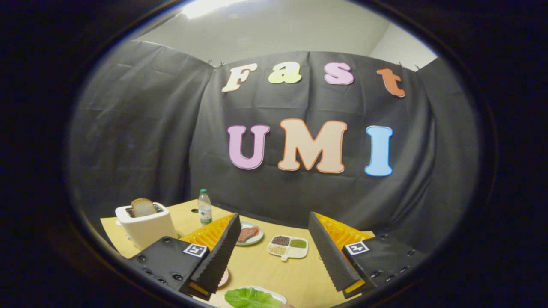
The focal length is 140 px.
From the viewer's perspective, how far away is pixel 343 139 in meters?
0.631

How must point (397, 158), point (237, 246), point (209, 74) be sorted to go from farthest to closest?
1. point (209, 74)
2. point (397, 158)
3. point (237, 246)

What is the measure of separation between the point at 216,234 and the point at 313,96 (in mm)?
790

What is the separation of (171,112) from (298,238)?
3.894 ft

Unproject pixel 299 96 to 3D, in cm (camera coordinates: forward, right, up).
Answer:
(70.4, 12.0, 40.1)

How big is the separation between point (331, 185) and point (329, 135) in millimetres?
281

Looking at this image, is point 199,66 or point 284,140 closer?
point 284,140

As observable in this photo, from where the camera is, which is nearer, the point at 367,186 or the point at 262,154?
the point at 367,186

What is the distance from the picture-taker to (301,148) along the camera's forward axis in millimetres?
696

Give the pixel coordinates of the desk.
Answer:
[265, 269]

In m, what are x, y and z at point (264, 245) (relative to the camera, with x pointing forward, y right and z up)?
(0.471, -0.056, -0.403)

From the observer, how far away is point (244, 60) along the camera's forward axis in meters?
0.877

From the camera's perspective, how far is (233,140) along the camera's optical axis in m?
0.832

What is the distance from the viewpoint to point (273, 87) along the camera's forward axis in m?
0.761

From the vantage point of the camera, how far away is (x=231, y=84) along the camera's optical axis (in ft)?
2.934

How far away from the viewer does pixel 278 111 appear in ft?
2.429

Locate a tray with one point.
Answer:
(278, 296)

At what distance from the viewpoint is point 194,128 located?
3.150ft

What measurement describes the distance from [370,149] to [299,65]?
73.5 cm
